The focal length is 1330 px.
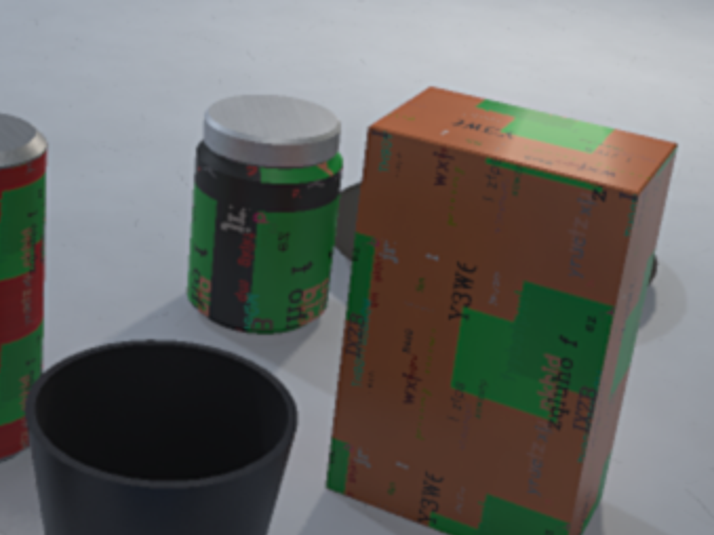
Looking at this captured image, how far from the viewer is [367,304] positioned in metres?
0.500

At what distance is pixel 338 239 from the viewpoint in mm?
726

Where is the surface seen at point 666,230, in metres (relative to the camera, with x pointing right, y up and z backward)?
(0.187, 0.023, -0.823)

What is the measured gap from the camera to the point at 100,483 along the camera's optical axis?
0.380m

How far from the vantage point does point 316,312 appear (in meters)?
0.655

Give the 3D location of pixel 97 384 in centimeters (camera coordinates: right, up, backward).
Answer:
(-8.7, -3.9, -44.5)

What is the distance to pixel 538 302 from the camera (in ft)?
1.542

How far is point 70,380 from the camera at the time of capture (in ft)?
1.428

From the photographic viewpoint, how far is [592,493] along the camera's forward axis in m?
0.529

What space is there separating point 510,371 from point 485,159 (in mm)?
79

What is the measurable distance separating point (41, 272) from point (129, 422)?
84 millimetres

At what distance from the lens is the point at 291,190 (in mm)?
611

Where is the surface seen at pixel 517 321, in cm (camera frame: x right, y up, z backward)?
(5.6, -1.9, -47.6)

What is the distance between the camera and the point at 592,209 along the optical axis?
1.473 feet
